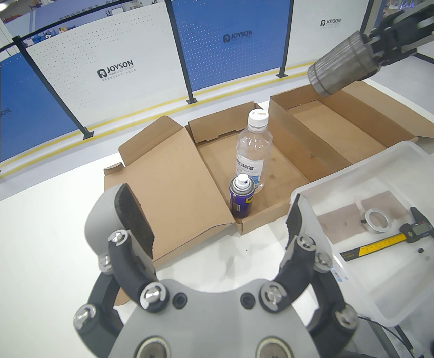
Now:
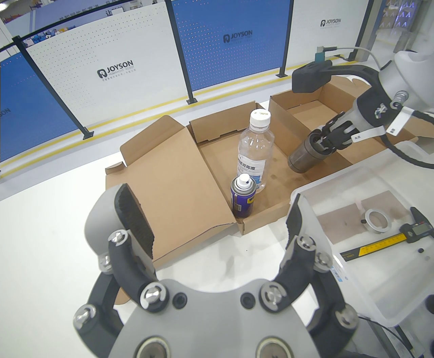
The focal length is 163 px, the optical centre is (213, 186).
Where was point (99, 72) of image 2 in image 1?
[99, 72]
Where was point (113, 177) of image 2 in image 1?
[112, 177]
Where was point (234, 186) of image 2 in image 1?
[233, 186]
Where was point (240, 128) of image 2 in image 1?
[239, 128]
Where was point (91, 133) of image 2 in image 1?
[91, 133]
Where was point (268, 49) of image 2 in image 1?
[268, 49]
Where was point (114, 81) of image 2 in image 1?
[114, 81]
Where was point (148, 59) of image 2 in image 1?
[147, 59]
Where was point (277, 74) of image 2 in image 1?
[277, 74]
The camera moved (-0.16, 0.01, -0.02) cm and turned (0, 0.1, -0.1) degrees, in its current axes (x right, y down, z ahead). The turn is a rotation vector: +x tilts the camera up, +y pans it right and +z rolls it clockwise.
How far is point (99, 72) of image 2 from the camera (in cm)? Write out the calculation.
Match in image 1: (99, 72)
Lens distortion: too large to triangulate
Estimated depth ≈ 169.5 cm
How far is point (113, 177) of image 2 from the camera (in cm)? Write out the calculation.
Match in image 1: (112, 177)
Lens distortion: small
Corrected for the turn = (112, 177) rotated by (0, -0.1, 0.1) degrees = (112, 177)
Parallax in x = 112 - 113 = -1 px, too small to triangulate
Estimated depth ≈ 44.8 cm
